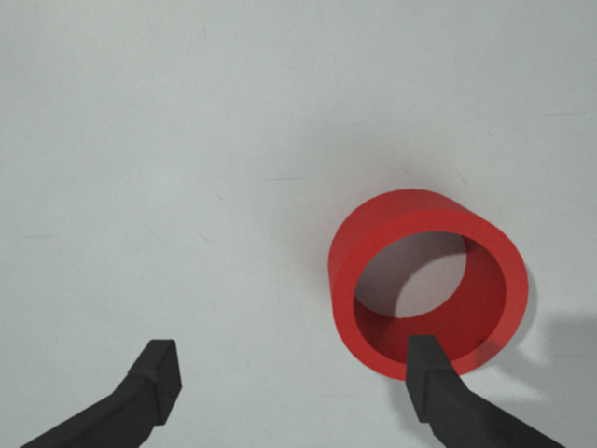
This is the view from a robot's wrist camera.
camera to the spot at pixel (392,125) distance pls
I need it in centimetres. That's 20 centimetres.
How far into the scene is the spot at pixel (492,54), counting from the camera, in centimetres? Close to 19 centimetres.
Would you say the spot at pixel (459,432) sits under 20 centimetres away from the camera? Yes
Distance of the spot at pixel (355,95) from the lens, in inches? Approximately 8 inches.
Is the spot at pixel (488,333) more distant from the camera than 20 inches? No
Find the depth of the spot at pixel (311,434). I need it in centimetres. It's roughly 27 centimetres from the lens.
